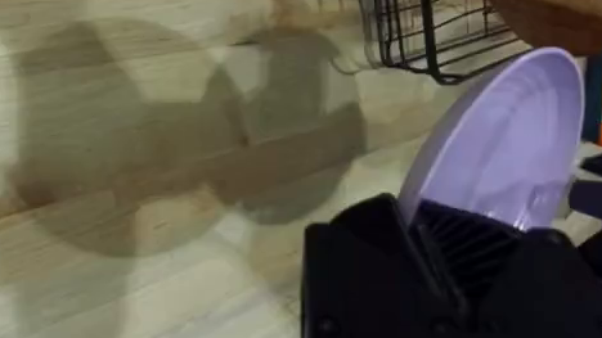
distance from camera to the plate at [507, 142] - 224 millimeters
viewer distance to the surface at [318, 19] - 450 millimeters
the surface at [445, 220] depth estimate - 175 millimeters
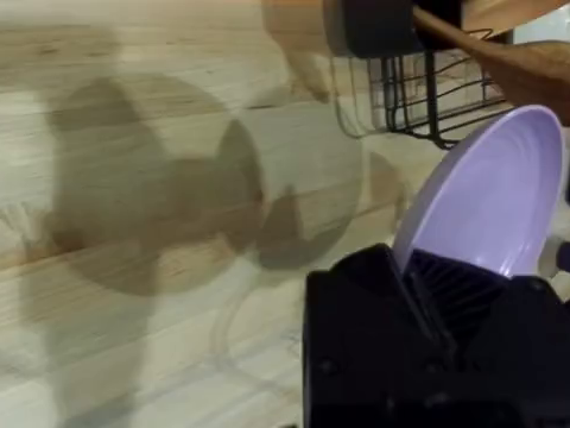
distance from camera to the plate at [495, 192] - 221 millimeters
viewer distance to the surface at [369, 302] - 149 millimeters
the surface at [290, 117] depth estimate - 434 millimeters
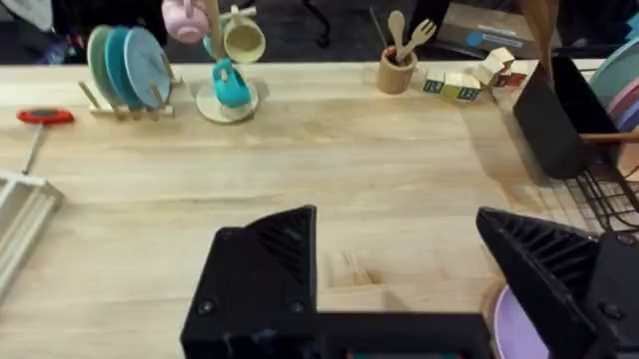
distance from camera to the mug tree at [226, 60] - 516 millimeters
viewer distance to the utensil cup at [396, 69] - 596 millimeters
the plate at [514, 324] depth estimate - 464 millimeters
